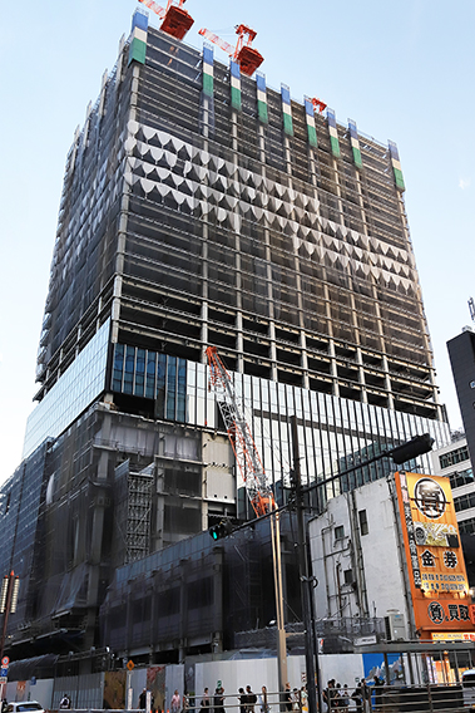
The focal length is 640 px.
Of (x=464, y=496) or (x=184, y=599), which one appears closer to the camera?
(x=184, y=599)

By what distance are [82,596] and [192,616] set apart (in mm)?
20043

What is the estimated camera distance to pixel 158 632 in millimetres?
59226

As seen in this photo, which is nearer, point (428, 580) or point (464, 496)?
point (428, 580)

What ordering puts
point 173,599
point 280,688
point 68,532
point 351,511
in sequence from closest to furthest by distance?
1. point 280,688
2. point 351,511
3. point 173,599
4. point 68,532

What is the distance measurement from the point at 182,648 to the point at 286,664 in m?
27.4

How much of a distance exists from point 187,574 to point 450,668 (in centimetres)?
2468

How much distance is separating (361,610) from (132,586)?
27061 millimetres

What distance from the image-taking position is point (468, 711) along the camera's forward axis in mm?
25264

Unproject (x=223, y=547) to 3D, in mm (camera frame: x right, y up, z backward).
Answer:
(-1196, -16555, -55634)

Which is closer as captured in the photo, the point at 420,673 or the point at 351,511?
the point at 420,673

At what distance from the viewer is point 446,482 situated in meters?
47.2

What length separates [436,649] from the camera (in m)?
40.5

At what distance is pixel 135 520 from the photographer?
240 ft

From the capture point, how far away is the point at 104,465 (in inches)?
3060

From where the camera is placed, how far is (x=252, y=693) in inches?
1195

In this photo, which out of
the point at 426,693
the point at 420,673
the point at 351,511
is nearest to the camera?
the point at 426,693

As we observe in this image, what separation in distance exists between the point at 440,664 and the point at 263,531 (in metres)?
19.2

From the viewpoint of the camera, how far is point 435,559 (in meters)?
44.3

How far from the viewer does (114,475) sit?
253ft

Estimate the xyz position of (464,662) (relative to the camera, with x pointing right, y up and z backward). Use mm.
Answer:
(14969, -20187, -42655)

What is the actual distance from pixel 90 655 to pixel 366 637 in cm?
3309

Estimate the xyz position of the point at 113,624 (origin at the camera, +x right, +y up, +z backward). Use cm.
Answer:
(-1269, -2742, -6582)
